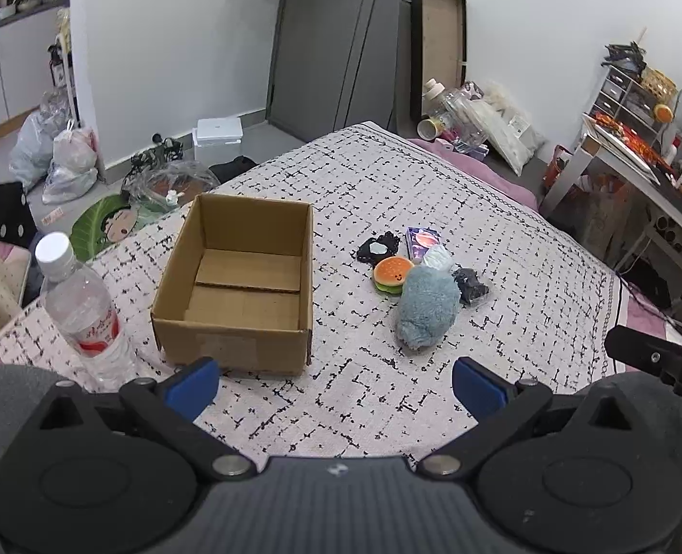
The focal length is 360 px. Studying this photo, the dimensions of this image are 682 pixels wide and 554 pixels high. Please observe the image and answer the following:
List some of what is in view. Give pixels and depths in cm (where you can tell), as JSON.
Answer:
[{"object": "burger-shaped toy", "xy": [392, 273], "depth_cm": 48.3}, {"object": "blue-grey fluffy plush", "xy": [426, 309], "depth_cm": 39.4}, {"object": "purple packet", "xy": [421, 241], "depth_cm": 55.0}, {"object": "empty brown cardboard box", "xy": [240, 286], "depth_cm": 45.2}, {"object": "clear water bottle", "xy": [82, 310]}]

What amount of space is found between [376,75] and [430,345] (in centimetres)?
122.9

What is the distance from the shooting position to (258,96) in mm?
1628

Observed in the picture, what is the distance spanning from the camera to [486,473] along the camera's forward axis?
0.181 feet

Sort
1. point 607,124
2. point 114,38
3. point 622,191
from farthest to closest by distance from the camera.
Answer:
point 114,38
point 622,191
point 607,124

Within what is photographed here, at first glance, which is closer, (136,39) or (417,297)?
(417,297)

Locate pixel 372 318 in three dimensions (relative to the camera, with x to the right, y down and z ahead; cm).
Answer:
(3.9, 5.3, 45.3)

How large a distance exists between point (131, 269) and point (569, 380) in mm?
641

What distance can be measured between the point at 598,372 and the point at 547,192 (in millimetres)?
609

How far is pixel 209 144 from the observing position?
1.30 m

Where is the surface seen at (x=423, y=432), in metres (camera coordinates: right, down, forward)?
(0.088, 0.167, 0.353)

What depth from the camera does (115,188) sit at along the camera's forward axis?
120.1 cm

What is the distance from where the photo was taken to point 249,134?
1641 mm

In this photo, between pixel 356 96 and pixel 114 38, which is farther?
pixel 356 96

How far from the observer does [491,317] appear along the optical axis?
47.9 centimetres

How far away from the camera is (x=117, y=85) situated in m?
1.02

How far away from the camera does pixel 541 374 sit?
431 mm

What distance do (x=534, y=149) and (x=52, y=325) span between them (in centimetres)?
132.7
